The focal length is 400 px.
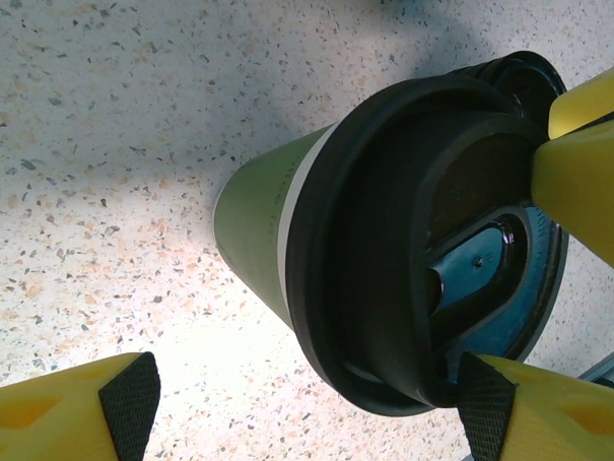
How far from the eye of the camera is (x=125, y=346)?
0.17 meters

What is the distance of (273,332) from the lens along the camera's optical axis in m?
0.21

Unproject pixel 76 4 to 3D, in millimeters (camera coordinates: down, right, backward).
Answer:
(-88, -89, -150)

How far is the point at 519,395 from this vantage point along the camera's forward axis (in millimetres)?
69

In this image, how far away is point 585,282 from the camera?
1.182ft

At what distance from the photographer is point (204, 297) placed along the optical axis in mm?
187

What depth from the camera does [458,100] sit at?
9.4 cm

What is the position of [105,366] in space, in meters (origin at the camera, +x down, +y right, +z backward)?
(0.028, -0.042, -0.081)

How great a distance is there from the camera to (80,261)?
0.16m

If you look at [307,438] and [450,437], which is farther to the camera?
[450,437]

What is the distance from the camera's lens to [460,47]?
25.2cm

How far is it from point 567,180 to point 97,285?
168 mm

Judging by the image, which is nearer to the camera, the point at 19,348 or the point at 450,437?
the point at 19,348

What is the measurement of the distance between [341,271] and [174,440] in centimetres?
15.4

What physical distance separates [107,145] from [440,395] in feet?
0.50

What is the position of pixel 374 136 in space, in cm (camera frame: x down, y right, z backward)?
(-2.0, 1.4, -8.4)

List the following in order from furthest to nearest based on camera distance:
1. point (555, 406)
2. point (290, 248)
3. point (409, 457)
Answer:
point (409, 457) > point (290, 248) > point (555, 406)

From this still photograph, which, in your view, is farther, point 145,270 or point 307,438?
point 307,438

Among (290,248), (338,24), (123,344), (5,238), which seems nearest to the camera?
(290,248)

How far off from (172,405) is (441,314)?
14.4cm

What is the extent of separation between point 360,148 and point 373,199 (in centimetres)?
1.1

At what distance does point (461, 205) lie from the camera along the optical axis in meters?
0.09

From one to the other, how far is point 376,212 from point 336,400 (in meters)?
0.19
